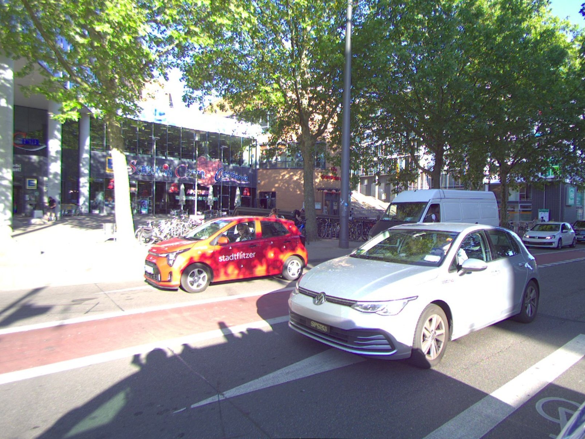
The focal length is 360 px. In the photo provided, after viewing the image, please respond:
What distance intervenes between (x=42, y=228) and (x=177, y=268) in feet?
63.0

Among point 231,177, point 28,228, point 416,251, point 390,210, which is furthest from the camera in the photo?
point 231,177

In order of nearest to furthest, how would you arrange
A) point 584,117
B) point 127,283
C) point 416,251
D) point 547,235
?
point 416,251 < point 127,283 < point 547,235 < point 584,117

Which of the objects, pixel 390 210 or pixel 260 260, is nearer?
pixel 260 260

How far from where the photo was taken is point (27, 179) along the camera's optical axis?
96.8 feet

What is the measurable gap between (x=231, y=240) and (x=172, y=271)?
4.17 feet

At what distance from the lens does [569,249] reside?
17.5 metres

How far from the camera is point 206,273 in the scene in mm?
7311

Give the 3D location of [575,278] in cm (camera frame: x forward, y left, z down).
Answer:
(870, -703, 143)

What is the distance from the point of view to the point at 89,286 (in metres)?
7.64

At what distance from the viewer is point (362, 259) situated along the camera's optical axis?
4.53 metres

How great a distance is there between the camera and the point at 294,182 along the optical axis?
1774 inches

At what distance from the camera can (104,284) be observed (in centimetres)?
782

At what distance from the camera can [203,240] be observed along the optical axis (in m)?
7.39

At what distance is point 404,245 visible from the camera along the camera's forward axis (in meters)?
5.81

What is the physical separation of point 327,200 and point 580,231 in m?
30.9

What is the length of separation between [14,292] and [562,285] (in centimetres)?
1116

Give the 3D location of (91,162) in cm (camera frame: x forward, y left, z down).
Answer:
(3632, 1948, -536)

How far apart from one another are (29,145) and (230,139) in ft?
63.8

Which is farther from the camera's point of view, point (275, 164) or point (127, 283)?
point (275, 164)

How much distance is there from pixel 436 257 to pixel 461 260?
2.12ft

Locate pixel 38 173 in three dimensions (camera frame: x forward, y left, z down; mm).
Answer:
(29701, 20062, -3517)

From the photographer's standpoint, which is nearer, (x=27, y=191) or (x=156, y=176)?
(x=27, y=191)
